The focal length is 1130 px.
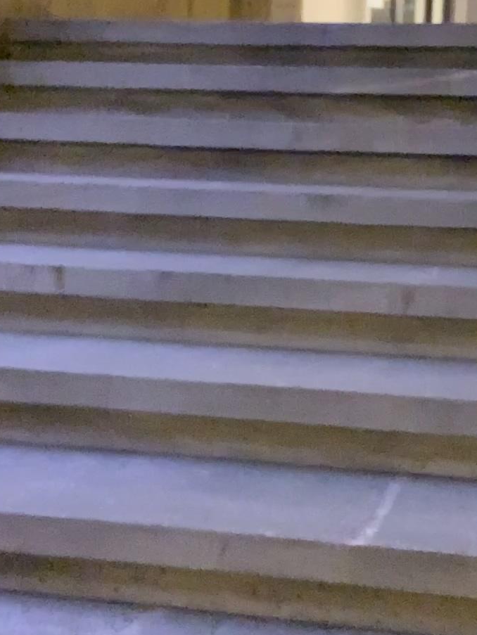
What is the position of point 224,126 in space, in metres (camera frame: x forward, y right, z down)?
(2.93, -0.03, -0.49)

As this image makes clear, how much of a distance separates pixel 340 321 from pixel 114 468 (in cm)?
61

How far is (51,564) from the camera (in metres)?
1.86

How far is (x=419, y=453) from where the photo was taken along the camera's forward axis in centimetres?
197

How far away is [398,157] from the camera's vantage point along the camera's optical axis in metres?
2.84

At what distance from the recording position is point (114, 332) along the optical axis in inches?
91.7

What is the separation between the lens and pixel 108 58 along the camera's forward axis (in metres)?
3.41

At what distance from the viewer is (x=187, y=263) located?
238 centimetres

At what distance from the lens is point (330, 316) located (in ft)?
7.64

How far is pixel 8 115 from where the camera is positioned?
10.1ft

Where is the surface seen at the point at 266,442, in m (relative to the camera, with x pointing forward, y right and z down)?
(2.04, 0.05, 0.23)

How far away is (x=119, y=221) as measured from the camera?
2.76 metres

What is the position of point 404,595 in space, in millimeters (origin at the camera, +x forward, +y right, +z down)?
(1662, 246, 413)
